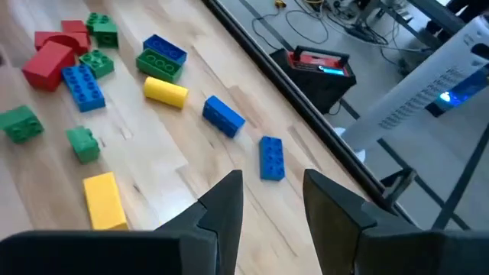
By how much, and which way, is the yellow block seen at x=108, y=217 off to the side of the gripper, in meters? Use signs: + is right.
-0.153

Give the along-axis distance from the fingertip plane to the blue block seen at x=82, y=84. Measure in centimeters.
23.9

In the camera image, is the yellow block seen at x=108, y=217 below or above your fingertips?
below

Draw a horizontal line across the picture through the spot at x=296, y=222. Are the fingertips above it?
yes

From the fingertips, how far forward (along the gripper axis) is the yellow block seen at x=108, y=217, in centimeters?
11.1

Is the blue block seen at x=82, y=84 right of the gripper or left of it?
left

